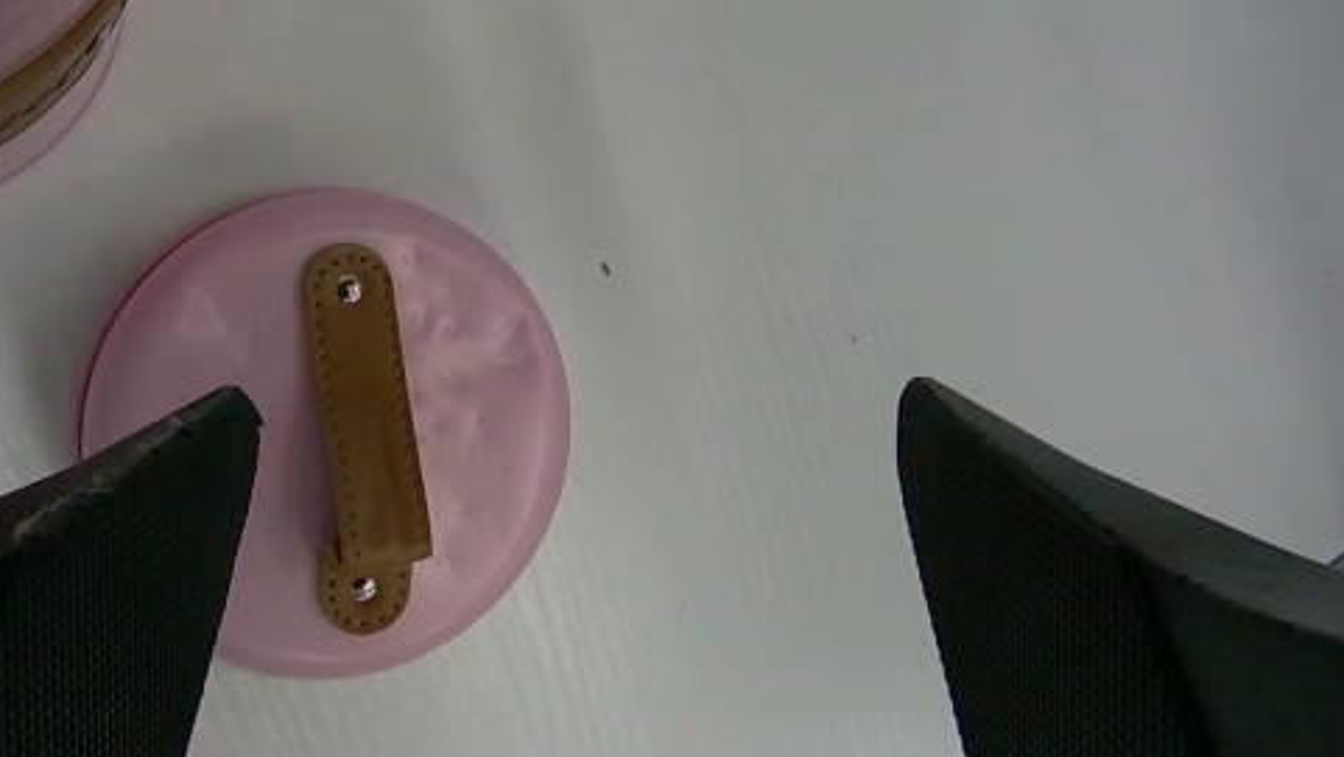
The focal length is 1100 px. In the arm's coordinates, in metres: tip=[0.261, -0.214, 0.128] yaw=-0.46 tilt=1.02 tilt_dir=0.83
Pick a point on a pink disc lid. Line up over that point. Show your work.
Pink disc lid: at (210, 322)
Spot straight below the gripper: (394, 390)
Error right in the picture: about -0.036 m
Error up in the picture: about 0.014 m
Picture right, in the arm's axes = (cos(yaw), sin(yaw)) = (cos(-0.46), sin(-0.46)) = (0.896, -0.444)
Picture up, in the arm's axes = (-sin(yaw), cos(yaw)) = (0.444, 0.896)
Move = error right * picture right + error up * picture up = -0.036 * (0.896, -0.444) + 0.014 * (0.444, 0.896) = (-0.026, 0.029) m
Goal = tip + move = (0.261, -0.214) + (-0.026, 0.029) = (0.235, -0.185) m
Distance to move = sqrt((-0.026)^2 + 0.029^2) = 0.039 m
Lined up before the move (within 0.02 m)? 0.039 >= 0.02, so no
